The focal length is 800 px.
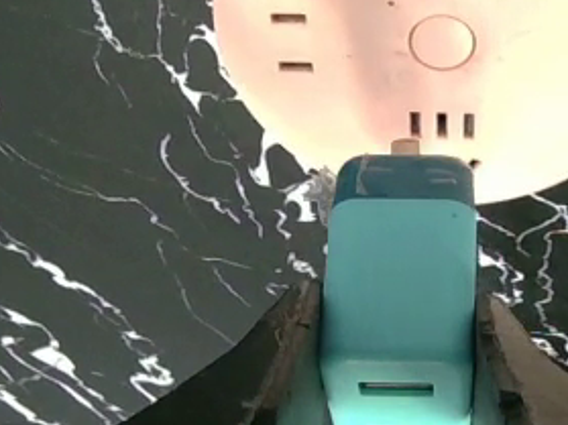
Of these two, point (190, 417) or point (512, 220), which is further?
point (512, 220)

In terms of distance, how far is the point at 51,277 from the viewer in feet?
1.019

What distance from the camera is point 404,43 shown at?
0.170m

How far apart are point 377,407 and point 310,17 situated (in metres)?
0.085

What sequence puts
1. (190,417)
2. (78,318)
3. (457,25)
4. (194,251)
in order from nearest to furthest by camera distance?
(190,417), (457,25), (194,251), (78,318)

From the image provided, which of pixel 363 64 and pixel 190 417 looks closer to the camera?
pixel 190 417

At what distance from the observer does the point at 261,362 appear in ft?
0.337

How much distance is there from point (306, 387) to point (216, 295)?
0.688ft

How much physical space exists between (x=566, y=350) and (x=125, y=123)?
17.9cm

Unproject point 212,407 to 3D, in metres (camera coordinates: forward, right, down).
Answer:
(0.089, -0.007, 0.021)

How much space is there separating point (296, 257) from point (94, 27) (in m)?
0.101

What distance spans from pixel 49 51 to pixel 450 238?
146 millimetres

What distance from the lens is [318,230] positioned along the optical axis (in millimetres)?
265

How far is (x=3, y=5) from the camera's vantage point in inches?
8.73

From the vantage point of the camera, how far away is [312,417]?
0.323 feet

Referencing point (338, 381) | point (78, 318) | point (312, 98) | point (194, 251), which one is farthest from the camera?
point (78, 318)

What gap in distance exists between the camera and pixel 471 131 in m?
0.184

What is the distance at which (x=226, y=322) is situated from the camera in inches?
12.34

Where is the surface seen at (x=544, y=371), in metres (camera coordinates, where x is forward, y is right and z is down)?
(0.096, 0.033, 0.020)

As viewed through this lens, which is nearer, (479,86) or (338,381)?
(338,381)

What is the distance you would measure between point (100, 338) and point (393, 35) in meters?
0.213

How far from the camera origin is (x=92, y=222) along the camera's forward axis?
283 millimetres

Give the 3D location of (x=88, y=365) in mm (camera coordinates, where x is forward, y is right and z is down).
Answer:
(354, -81, 65)
